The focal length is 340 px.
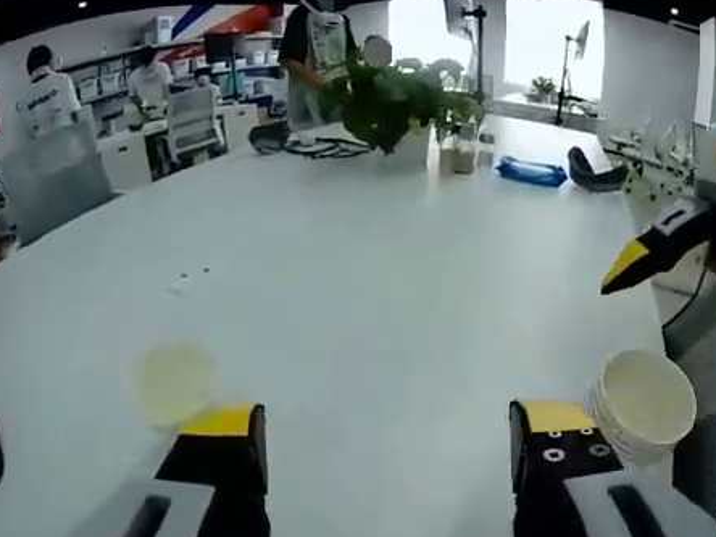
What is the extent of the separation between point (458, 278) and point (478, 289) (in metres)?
0.03

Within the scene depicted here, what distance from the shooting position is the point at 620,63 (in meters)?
3.29

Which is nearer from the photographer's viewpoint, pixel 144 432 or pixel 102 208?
pixel 144 432

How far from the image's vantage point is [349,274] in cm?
44.5

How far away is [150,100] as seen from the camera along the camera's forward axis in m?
3.01

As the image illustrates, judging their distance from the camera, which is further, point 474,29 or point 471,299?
point 474,29

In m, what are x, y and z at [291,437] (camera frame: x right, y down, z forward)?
(-0.057, 0.139, 0.251)

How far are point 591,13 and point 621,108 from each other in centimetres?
164.4

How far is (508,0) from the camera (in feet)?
12.56

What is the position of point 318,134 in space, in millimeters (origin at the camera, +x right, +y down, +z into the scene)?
(-158, -509, 1229)

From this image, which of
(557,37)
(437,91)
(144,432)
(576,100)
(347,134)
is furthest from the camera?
(557,37)

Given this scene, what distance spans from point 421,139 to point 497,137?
567 millimetres

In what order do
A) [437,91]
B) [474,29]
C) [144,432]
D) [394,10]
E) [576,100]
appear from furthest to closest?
[394,10], [576,100], [474,29], [437,91], [144,432]

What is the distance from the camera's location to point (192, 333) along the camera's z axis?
0.35 m

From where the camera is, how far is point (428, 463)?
8.87 inches

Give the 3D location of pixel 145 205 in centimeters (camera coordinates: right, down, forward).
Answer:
(-53.0, -14.4, 71.7)

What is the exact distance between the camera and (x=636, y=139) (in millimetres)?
3152

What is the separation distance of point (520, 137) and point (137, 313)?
1.41m

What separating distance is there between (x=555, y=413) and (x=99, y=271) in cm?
63.8

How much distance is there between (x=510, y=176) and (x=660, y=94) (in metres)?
5.25

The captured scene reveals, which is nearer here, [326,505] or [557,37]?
[326,505]

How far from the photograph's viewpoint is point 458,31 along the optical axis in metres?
1.71

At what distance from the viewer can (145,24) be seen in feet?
11.33
